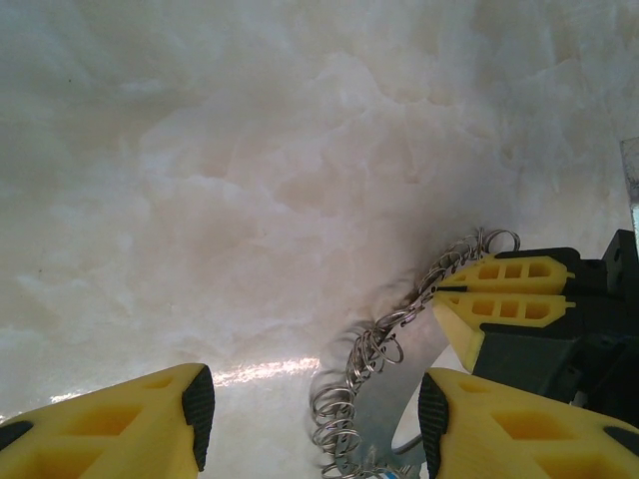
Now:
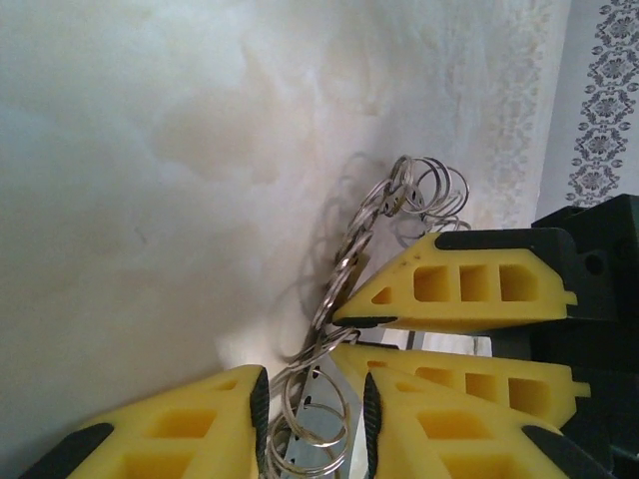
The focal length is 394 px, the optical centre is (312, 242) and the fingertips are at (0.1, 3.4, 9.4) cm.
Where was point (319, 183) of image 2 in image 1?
[366, 221]
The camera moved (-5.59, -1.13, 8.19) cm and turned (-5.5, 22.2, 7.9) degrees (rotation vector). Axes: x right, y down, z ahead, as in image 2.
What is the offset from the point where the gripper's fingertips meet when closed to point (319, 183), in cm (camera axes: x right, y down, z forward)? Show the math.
Same point in image 1: (366, 221)
Lens distortion: small
Without the rotation = (366, 221) rotated by (5.5, -22.2, -7.9) degrees = (205, 185)
Disparity in x = 205 - 319 = -114 px
Pixels from centre = 205 - 312 = -107 px
Depth = (focal length · move right - pixels from centre · move ahead) / disparity = (394 · (-5.59) - (-107) · 8.19) / (-114) = (-2202.46 - (-876.33)) / (-114) = -1326.13 / (-114) = 11.6 cm
Right of the camera = (x - centre x) · depth / focal length = (319 - 312) · 11.6 / 394 = 0.2 cm
Down from the camera = (y - centre y) · depth / focal length = (183 - 242) · 11.6 / 394 = -1.7 cm
From the fingertips = (right, down, depth) - fingertips = (0.2, -1.7, 11.6) - (0.1, 3.4, 9.4) = (0.1, -5.1, 2.2) cm
If I closed now, would that point be between the fingertips? no
